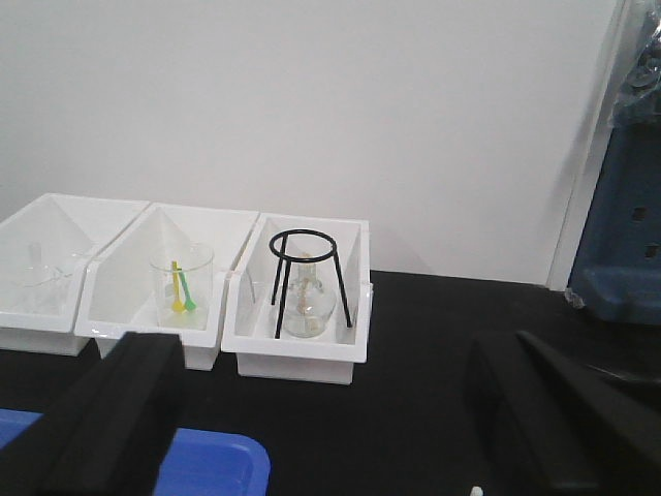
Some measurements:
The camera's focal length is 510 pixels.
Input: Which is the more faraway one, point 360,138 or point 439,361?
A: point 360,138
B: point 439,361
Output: A
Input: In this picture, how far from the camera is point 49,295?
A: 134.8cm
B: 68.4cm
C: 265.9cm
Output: B
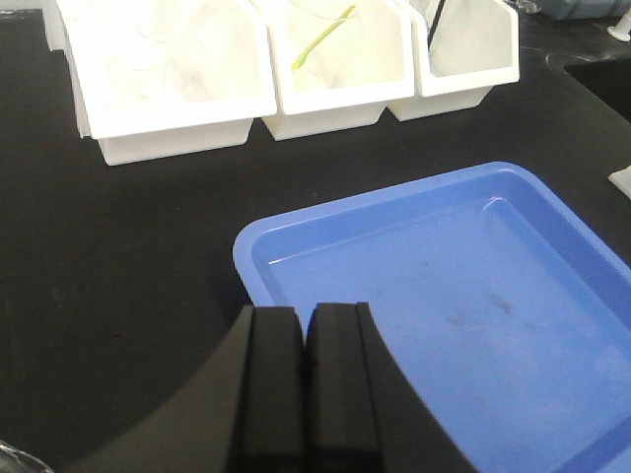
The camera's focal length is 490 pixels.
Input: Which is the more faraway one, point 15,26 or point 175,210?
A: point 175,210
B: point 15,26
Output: B
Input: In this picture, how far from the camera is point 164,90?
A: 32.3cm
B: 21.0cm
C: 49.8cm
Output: C
